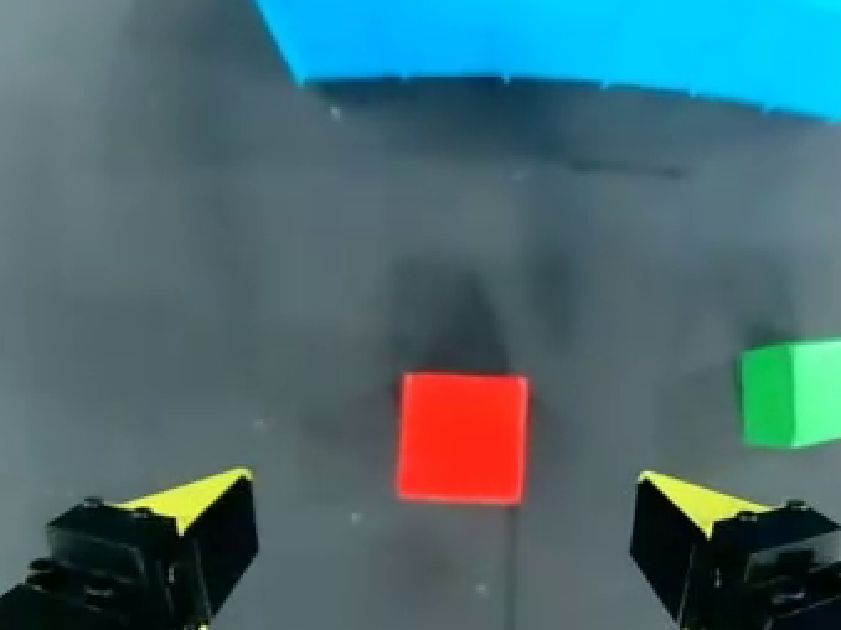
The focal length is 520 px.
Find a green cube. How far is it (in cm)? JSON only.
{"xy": [805, 388], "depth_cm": 12.0}
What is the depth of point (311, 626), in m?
0.13
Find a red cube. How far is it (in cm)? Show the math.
Position in the image: (462, 422)
Endpoints: (460, 503), (465, 376)
Size in pixels = sqrt((465 - 460)^2 + (503 - 376)^2) = 127 px
True size ≈ 3.0 cm
Distance = focal length * true size / size in pixels = 520 * 3.0 / 127 = 12.3 cm
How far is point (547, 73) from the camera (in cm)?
16.4
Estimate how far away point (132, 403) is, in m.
0.14
